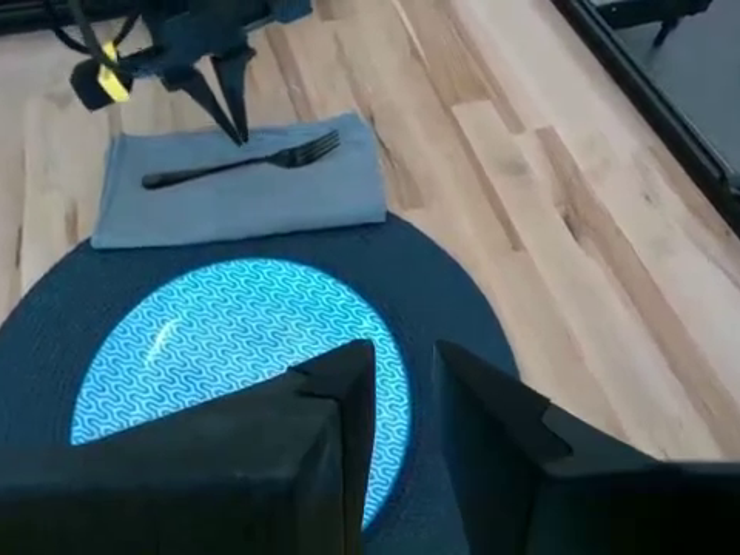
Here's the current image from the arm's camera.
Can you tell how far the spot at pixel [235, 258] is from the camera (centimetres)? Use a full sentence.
From where the picture was taken, the spot at pixel [235, 258] is about 39.5 centimetres away.
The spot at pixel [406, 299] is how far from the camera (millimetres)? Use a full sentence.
The range from the camera to the spot at pixel [406, 299] is 386 millimetres.
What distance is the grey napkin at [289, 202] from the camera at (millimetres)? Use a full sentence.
From the viewpoint of this photo, the grey napkin at [289, 202] is 422 millimetres away.
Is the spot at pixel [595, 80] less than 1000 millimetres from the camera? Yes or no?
yes
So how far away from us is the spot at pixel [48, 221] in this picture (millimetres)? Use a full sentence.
The spot at pixel [48, 221] is at a depth of 411 millimetres.
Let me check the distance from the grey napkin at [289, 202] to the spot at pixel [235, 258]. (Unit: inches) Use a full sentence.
As the crow flies, the grey napkin at [289, 202] to the spot at pixel [235, 258] is 2.6 inches.
